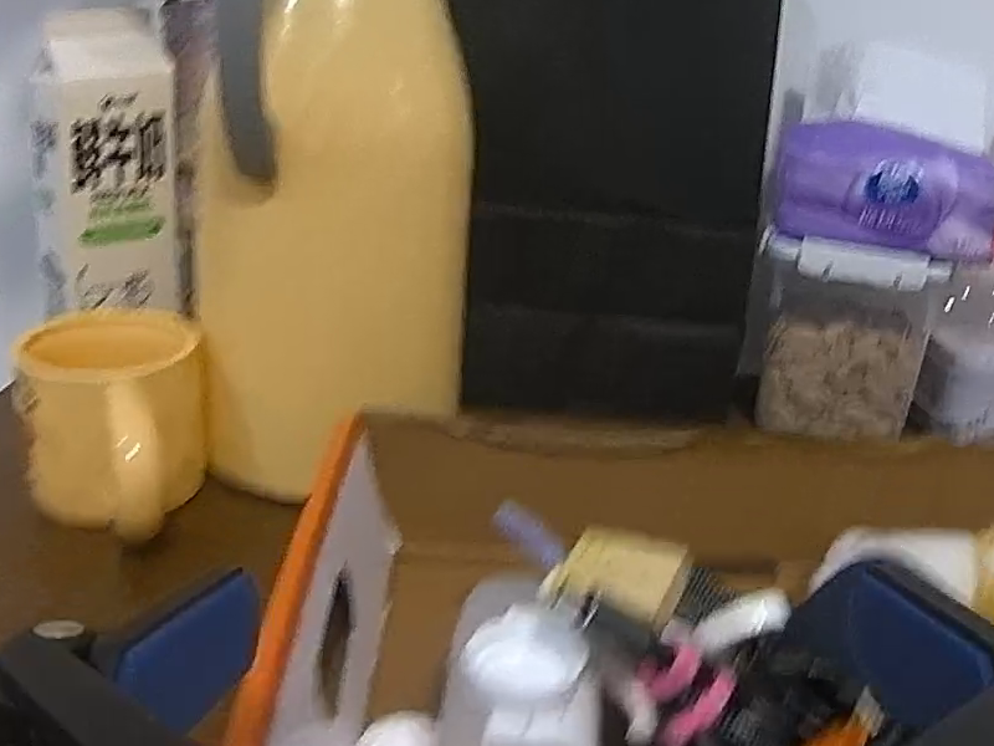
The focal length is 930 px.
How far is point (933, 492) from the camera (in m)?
0.40
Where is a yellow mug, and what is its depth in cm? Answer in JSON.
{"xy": [111, 384], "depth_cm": 36.7}
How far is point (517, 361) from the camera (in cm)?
56.8
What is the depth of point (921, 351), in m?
0.54
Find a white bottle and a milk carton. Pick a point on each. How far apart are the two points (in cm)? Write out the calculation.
White bottle: pixel (524, 710), depth ≈ 21.5 cm
Milk carton: pixel (103, 87), depth ≈ 45.6 cm
Offset across the image ≈ 33.4 cm
Depth offset = 45.6 − 21.5 = 24.1 cm
Straight-line distance = √(offset across the image² + depth offset²) = √(33.4² + 24.1²) = 41.2 cm
